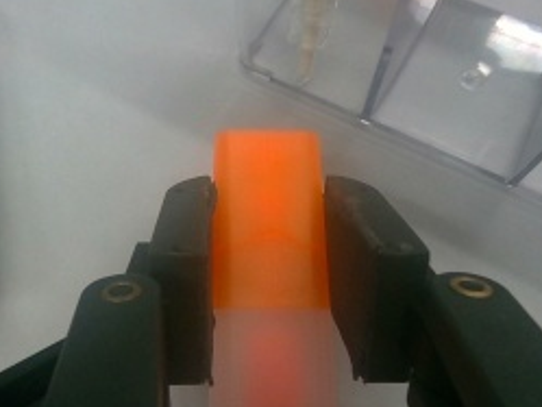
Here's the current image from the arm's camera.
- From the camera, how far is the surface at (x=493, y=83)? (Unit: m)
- About 0.143 m.
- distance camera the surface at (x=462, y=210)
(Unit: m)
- 0.126 m or so.
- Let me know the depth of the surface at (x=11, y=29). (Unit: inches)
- About 5.9 in from the camera.
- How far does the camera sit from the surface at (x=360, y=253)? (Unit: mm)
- Roughly 80 mm from the viewpoint.
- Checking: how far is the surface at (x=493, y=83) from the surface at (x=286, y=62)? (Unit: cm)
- roughly 6.0 cm
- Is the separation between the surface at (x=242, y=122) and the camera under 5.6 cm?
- no
